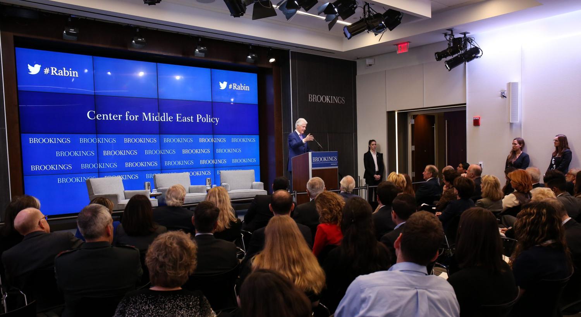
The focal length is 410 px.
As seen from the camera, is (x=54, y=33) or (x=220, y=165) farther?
(x=220, y=165)

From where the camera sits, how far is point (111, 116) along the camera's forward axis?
791 centimetres

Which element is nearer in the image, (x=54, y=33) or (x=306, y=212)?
(x=306, y=212)

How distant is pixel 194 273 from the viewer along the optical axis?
2.45 metres

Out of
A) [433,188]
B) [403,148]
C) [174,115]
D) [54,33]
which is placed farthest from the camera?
[403,148]

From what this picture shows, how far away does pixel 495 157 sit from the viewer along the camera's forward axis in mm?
8172

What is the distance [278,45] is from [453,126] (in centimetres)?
444

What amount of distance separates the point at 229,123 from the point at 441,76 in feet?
16.0

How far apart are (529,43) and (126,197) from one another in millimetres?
7937

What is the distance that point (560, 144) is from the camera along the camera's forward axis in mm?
6934

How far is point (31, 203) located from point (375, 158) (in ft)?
25.4

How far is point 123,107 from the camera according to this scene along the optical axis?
8.05 m

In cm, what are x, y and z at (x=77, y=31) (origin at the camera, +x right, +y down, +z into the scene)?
(-353, -212, 675)

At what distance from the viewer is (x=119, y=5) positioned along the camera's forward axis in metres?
6.68

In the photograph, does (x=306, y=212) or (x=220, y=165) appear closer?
(x=306, y=212)

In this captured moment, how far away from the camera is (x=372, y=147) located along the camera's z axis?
383 inches

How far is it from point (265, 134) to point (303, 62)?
192 cm

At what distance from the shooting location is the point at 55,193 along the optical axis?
726cm

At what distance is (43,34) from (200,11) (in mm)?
2651

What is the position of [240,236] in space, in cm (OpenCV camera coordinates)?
(-52, 82, 428)

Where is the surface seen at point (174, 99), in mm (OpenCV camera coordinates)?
(-2451, -1252, 8633)

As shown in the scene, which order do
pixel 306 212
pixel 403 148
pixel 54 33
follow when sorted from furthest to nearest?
1. pixel 403 148
2. pixel 54 33
3. pixel 306 212

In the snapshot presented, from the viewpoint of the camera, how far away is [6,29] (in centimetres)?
649
